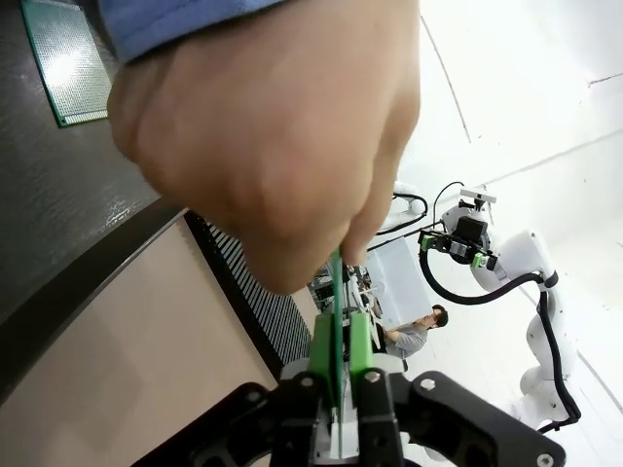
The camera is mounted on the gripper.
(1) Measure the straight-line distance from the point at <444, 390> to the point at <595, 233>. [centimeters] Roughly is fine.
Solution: 561
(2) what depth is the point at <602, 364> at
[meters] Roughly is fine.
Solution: 2.36
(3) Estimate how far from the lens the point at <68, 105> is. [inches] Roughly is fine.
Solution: 10
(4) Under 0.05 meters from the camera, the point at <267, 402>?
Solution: Nope.
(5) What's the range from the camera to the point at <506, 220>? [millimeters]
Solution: 4222
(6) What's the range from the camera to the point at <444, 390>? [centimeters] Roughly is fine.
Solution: 10
